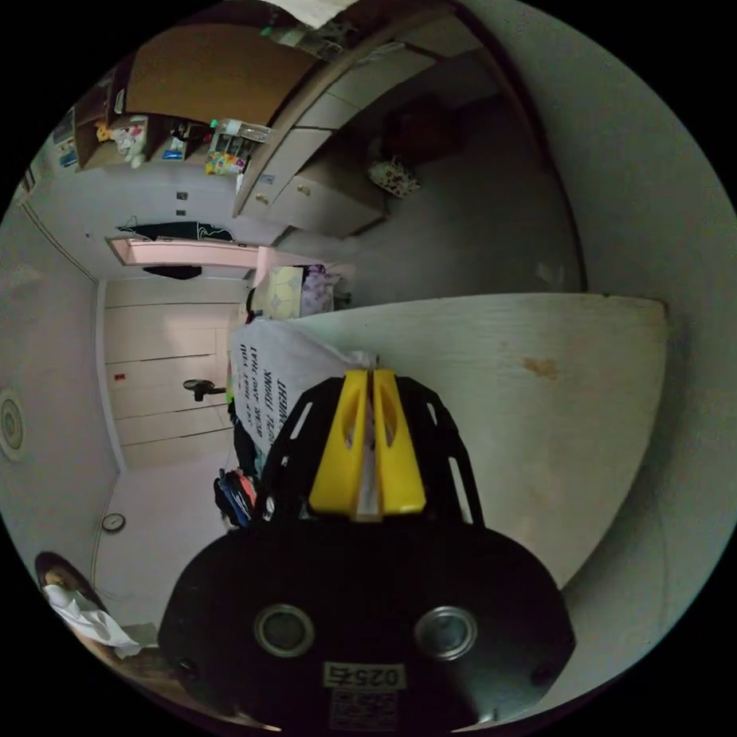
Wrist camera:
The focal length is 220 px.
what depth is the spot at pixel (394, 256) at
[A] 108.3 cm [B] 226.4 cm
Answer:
[A] 108.3 cm
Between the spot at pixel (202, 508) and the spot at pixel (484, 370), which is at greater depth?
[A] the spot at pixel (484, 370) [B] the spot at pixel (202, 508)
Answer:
[B] the spot at pixel (202, 508)
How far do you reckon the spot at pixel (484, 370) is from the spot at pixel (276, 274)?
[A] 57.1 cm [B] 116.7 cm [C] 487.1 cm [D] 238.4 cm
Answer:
[B] 116.7 cm
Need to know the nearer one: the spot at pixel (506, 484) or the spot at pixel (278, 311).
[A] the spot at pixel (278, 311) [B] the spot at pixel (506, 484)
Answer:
[B] the spot at pixel (506, 484)
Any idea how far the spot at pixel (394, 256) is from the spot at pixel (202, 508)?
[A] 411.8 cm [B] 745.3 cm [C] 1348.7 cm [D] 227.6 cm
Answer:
[A] 411.8 cm
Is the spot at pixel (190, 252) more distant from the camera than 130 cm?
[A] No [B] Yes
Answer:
[B] Yes
